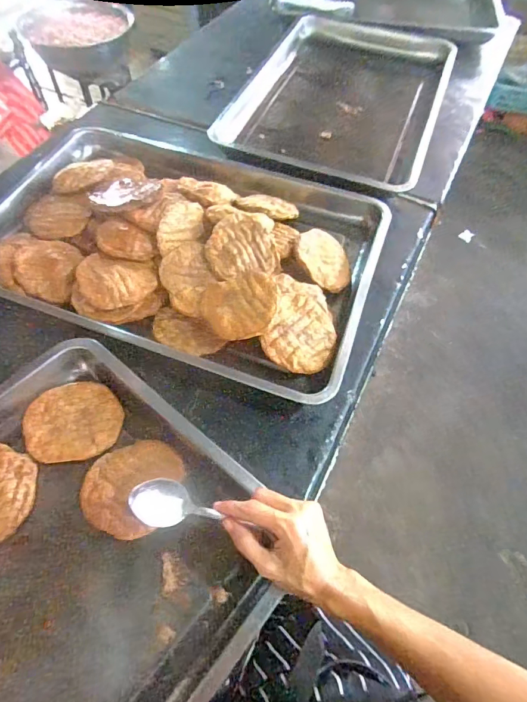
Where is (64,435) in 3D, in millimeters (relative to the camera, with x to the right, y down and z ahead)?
(-237, 101, 493)

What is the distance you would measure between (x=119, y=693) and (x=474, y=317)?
1749mm

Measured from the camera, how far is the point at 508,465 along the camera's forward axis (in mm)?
1521

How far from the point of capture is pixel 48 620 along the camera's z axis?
1.342 ft

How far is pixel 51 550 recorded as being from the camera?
439 millimetres

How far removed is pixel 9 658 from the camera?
389mm

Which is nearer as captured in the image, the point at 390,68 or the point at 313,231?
the point at 313,231

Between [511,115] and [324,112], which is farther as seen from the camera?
[511,115]

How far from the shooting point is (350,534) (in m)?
1.26

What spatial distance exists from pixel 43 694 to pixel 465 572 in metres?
1.21

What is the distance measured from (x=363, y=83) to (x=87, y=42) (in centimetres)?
172.1

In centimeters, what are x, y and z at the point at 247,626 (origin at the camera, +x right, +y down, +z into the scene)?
(-1.5, 25.7, 38.5)

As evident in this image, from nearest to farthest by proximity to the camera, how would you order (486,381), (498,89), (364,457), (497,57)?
(497,57)
(364,457)
(486,381)
(498,89)

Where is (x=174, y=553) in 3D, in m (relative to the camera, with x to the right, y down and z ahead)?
(-0.095, 0.216, 0.442)

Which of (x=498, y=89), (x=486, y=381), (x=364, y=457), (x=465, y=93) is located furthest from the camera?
(x=498, y=89)

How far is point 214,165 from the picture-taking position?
2.527 ft

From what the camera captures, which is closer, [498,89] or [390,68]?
[390,68]

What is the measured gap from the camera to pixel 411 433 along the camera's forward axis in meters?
1.47

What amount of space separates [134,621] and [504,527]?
4.573 feet

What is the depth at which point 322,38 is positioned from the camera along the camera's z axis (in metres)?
1.03

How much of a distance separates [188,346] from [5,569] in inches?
12.33

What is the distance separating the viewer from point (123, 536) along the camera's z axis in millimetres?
441

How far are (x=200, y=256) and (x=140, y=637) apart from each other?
0.45m
